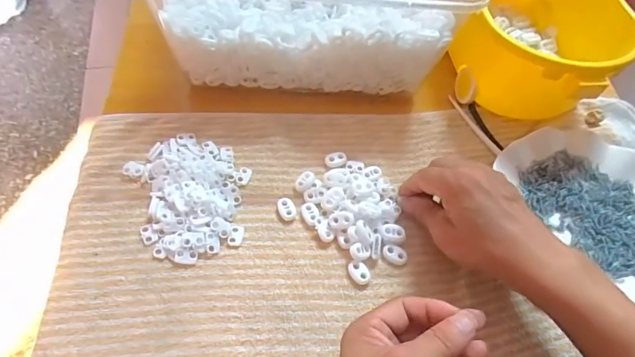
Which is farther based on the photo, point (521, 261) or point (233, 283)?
point (233, 283)

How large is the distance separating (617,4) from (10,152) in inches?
46.96

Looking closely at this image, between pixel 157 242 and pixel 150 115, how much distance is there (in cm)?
14.7

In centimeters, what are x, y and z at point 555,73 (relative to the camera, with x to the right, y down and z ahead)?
(21.9, -9.7, 37.7)

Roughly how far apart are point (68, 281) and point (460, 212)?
1.039ft

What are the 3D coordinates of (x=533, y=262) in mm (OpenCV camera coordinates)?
(154, 60, 291)

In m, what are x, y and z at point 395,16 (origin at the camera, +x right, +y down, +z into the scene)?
(0.078, -0.164, 0.414)

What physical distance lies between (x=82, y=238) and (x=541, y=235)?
37.2cm

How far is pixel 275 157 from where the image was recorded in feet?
1.348

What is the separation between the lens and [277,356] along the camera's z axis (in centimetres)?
31.5

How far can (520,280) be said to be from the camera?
0.295 m

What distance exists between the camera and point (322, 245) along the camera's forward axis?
1.198ft

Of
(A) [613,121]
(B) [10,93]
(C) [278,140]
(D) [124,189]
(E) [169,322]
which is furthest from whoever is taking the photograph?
(B) [10,93]

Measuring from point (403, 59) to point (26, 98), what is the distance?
108.3cm

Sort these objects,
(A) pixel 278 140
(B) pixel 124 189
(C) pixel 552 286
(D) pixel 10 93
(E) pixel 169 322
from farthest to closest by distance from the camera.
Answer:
(D) pixel 10 93 > (A) pixel 278 140 > (B) pixel 124 189 > (E) pixel 169 322 > (C) pixel 552 286

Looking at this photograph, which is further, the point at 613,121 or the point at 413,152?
the point at 613,121

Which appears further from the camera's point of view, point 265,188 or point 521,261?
point 265,188

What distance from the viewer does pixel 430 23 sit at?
38.6cm

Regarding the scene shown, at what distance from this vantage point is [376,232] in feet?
1.217

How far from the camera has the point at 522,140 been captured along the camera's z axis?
16.50 inches

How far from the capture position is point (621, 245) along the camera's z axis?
1.245ft

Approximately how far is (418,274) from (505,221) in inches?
3.60

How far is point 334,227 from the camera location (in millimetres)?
366
